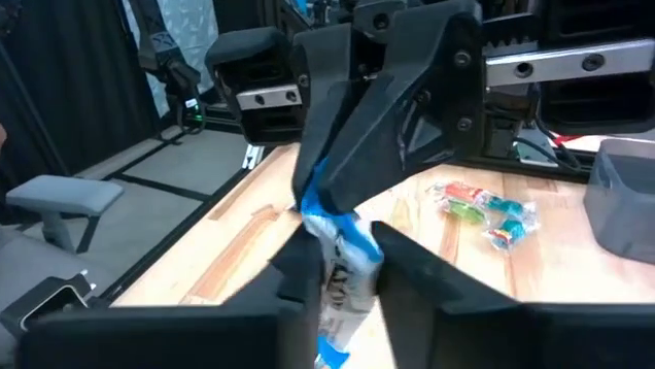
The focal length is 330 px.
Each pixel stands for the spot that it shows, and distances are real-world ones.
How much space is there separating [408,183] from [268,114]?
340 millimetres

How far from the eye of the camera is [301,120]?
0.183 metres

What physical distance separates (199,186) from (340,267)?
2091 millimetres

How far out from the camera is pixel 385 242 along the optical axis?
0.294ft

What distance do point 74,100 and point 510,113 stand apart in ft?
7.619

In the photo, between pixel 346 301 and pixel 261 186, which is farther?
pixel 261 186

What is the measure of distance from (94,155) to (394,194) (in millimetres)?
2326

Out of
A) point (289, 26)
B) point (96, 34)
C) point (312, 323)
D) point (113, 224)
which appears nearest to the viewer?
point (312, 323)

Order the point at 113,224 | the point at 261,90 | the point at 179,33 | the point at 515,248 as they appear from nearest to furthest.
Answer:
the point at 261,90 < the point at 515,248 < the point at 113,224 < the point at 179,33

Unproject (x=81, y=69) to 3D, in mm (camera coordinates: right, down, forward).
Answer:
(-1455, -680, 1948)

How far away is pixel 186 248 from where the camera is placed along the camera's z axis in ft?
1.280

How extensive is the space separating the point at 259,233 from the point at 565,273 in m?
0.338

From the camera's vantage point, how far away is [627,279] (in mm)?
335

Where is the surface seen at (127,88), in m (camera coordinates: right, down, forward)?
(-1.375, -0.661, 2.267)

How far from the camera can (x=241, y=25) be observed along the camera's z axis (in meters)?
2.961

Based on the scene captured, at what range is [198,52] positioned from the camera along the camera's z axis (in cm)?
281.0

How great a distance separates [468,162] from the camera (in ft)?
1.708

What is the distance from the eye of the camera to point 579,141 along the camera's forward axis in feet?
1.769

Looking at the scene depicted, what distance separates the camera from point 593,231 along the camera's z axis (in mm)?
392

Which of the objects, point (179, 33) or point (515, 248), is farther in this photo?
point (179, 33)

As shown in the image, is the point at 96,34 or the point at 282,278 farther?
the point at 96,34

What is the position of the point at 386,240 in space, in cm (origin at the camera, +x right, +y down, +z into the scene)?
(1.6, 1.5, 9.0)

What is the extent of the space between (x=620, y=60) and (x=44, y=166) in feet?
7.693
